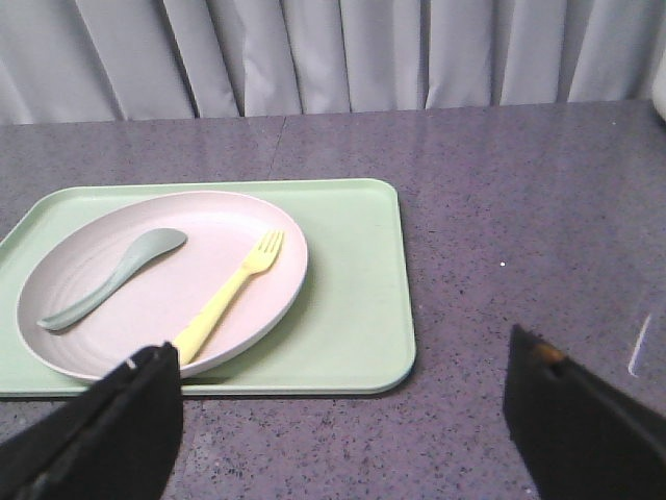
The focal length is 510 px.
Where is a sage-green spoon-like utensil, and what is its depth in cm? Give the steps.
Location: (156, 242)
Endpoints: (42, 327), (175, 229)
Apparent size = sqrt((175 - 42)**2 + (327 - 229)**2) = 165 px
Real size ~ 13.8 cm
Depth = focal length * real size / apparent size = 510 * 13.8 / 165 = 42.7 cm
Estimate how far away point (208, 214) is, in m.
0.50
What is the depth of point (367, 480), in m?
0.30
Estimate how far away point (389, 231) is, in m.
0.48
